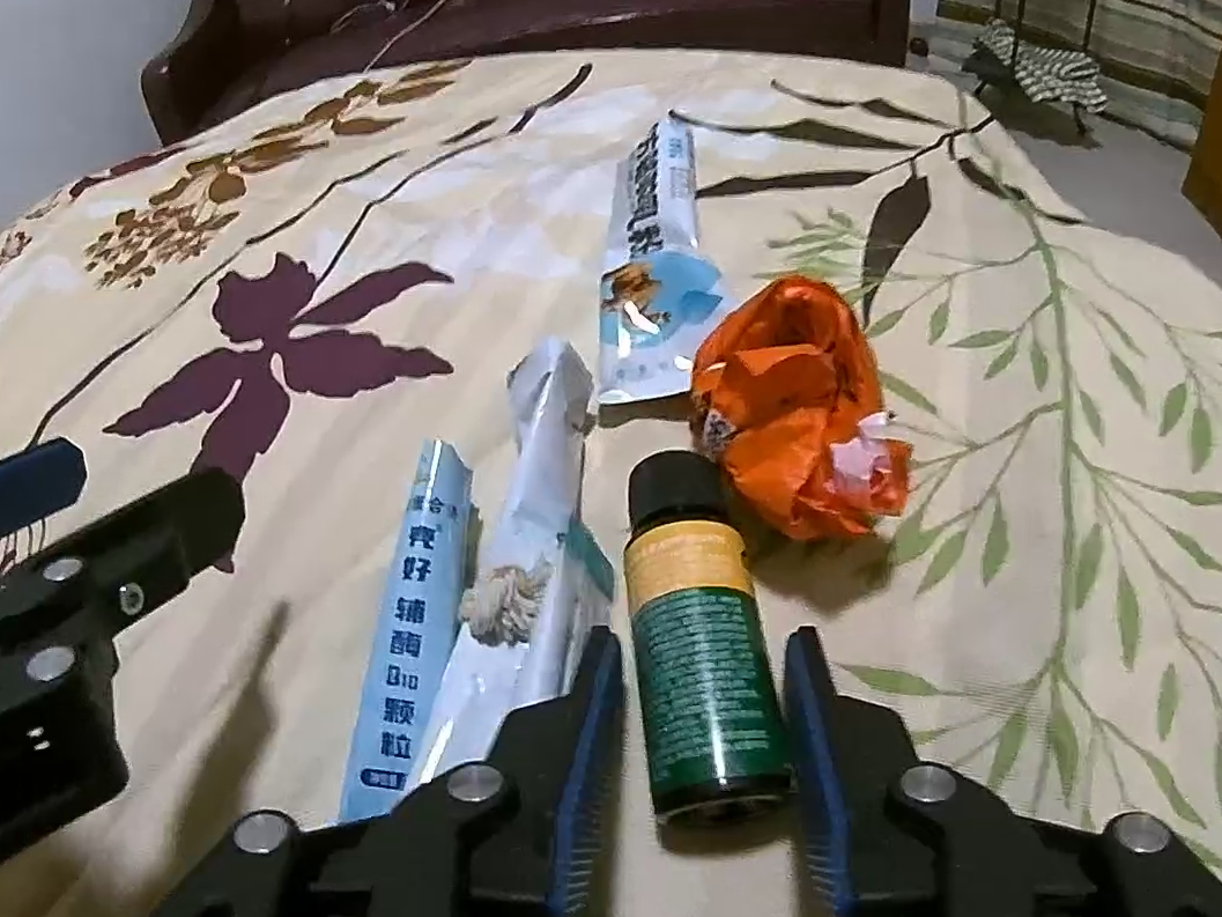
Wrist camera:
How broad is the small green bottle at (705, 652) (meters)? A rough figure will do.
Approximately 0.02m.
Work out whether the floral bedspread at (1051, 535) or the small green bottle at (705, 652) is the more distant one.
The floral bedspread.
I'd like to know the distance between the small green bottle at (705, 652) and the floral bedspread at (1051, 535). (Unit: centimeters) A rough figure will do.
Approximately 9cm.
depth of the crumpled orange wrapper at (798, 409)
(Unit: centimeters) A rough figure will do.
Approximately 14cm.
